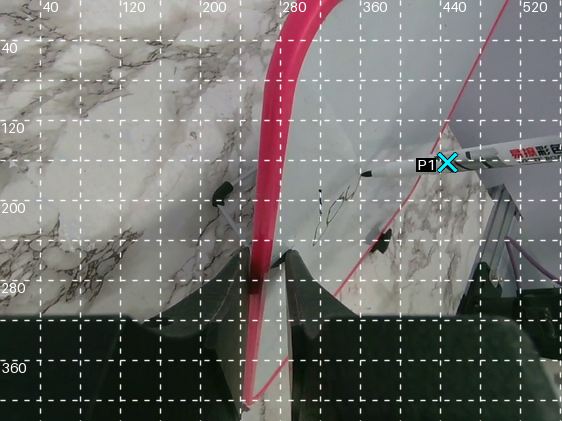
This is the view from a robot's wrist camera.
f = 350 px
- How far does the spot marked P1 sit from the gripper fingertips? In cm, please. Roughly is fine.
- 9 centimetres
